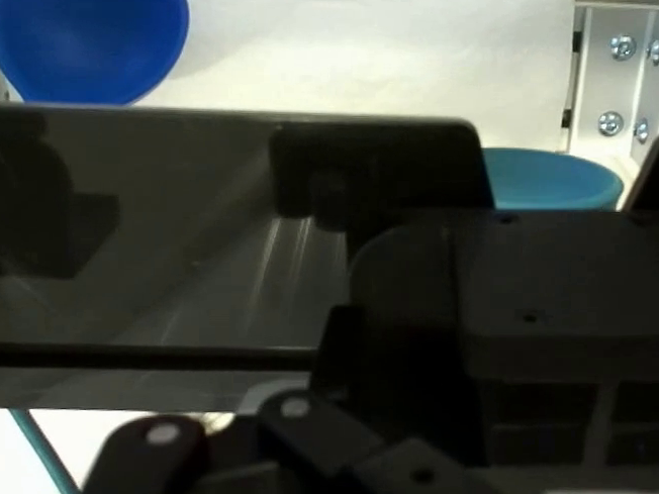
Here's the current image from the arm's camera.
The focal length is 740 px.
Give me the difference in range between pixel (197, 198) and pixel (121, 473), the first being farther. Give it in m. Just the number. 0.070
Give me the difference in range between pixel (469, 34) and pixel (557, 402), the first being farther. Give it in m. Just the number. 0.223
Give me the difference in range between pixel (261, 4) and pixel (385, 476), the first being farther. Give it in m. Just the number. 0.275
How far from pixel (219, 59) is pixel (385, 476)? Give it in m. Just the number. 0.309
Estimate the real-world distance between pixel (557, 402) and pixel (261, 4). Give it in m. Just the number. 0.282
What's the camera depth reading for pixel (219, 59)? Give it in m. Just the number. 0.369
